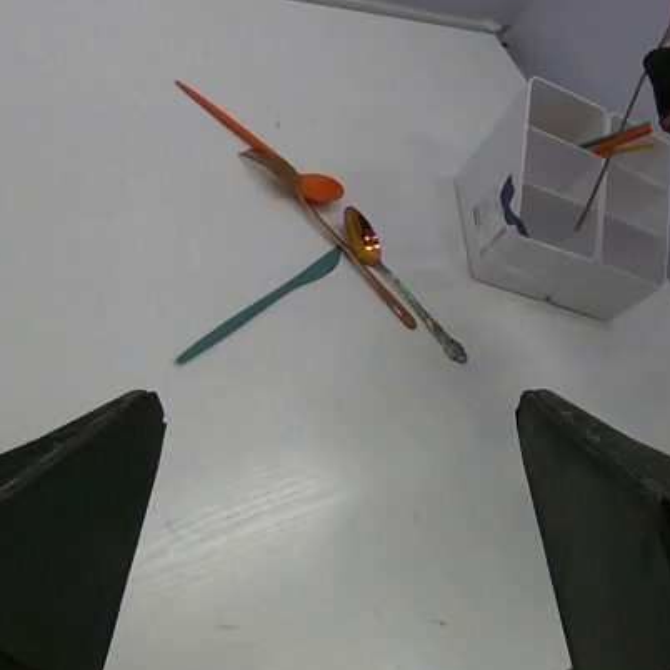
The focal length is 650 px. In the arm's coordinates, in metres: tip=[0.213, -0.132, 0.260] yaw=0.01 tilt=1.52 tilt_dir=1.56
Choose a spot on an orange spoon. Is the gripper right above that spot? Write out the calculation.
Orange spoon: at (320, 189)
Where the gripper would land: (126, 621)
Error right in the image ≈ 0.090 m
Error up in the image ≈ 0.355 m
Image right, in the arm's axes = (cos(yaw), sin(yaw)) = (cos(0.01), sin(0.01)) = (1.000, 0.010)
Image up, in the arm's axes = (-sin(yaw), cos(yaw)) = (-0.010, 1.000)
Move = error right × image right + error up × image up = 0.090 × (1.000, 0.010) + 0.355 × (-0.010, 1.000) = (0.086, 0.356) m
New position = tip + move = (0.213, -0.132) + (0.086, 0.356) = (0.299, 0.224) m
Distance to move = √(0.086² + 0.356²) = 0.366 m
Lined up (within 0.02 m)? 0.366 ≥ 0.02, so no
